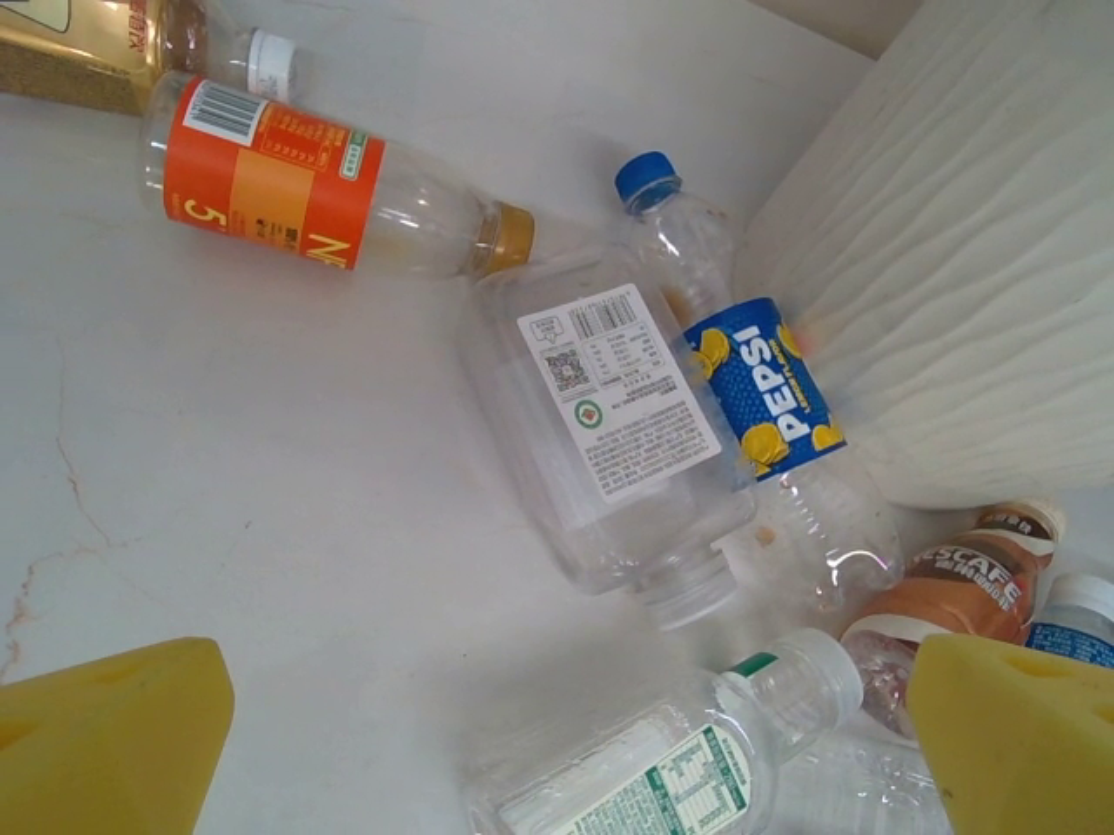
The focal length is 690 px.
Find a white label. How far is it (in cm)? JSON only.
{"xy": [636, 421], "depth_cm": 28.2}
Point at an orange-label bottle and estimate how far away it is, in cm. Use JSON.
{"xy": [265, 173], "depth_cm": 26.2}
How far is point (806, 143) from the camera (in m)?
0.443
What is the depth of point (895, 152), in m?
0.249
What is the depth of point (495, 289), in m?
0.284
